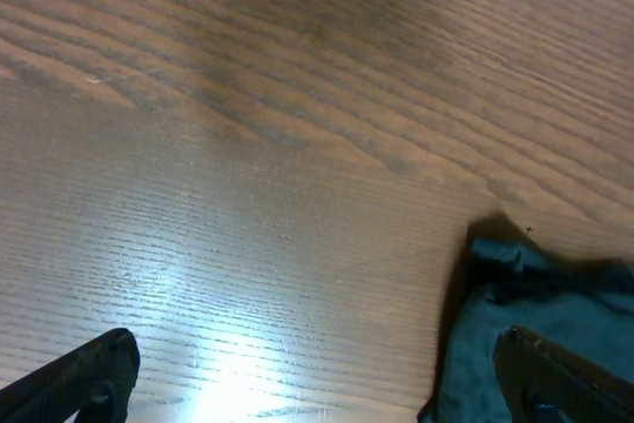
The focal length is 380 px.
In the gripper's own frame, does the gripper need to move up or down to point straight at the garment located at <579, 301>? To aim directly at the garment located at <579, 301>, the end effector must shift, in its own frame, down.
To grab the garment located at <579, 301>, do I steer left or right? From the hand's current position, the garment located at <579, 301> is to the right.
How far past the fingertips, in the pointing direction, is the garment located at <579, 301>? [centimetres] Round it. Counting only the direction the gripper points, the garment located at <579, 301> is ahead of the jaw tips by 14 cm.
